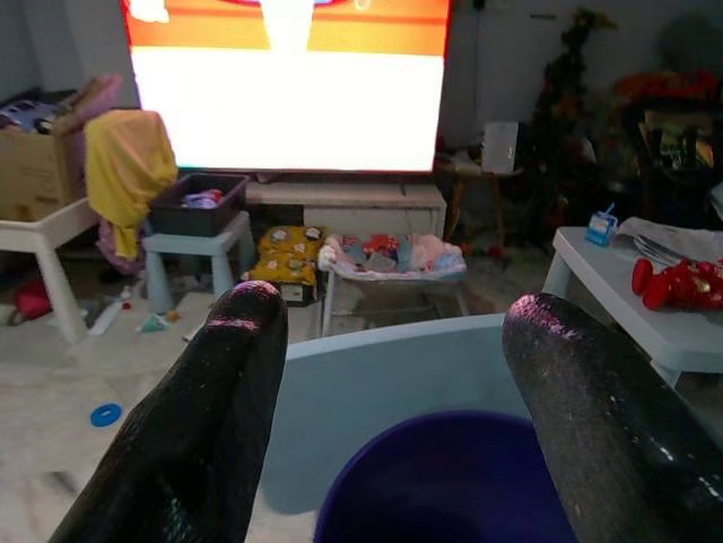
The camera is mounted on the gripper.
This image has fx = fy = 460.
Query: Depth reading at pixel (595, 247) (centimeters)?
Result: About 105.8 centimetres
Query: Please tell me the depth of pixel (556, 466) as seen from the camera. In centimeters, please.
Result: About 7.9 centimetres
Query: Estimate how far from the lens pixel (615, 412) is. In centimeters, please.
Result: About 6.4 centimetres
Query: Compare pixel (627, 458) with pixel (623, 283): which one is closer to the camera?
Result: Pixel (627, 458)
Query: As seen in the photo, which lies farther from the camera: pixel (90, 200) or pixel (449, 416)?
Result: Pixel (90, 200)
